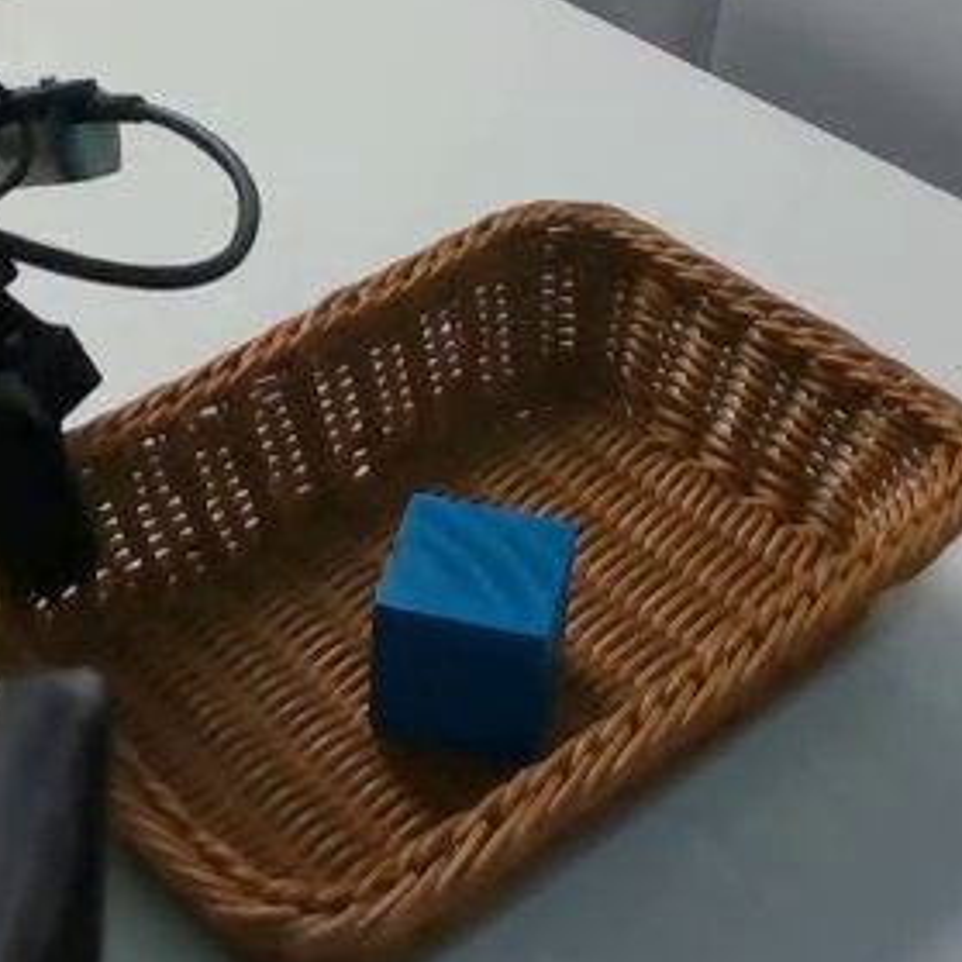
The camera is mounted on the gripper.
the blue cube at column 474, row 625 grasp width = 0.052 m
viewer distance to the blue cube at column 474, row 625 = 0.578 m
